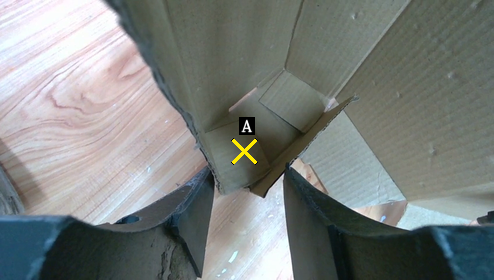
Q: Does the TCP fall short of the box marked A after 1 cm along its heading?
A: Yes.
